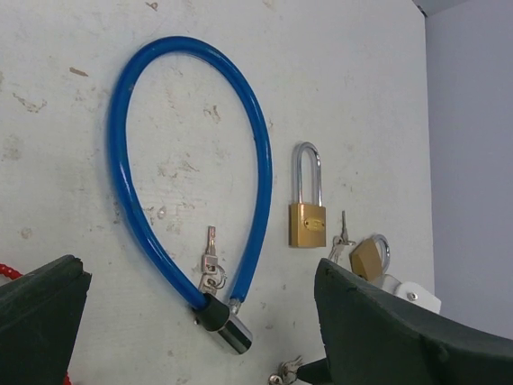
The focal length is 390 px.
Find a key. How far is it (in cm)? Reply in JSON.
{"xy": [274, 380], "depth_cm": 38.1}
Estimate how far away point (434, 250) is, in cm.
77.8
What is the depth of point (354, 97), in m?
0.53
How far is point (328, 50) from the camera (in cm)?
48.8
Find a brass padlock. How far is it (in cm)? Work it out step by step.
Position in the image: (306, 212)
Edges: (307, 142), (307, 246)
Apparent size = 246 − 142 = 104 px
Physical size ≈ 12.0 cm
Depth = focal length × physical size / apparent size = 390 × 12.0 / 104 = 45.0 cm
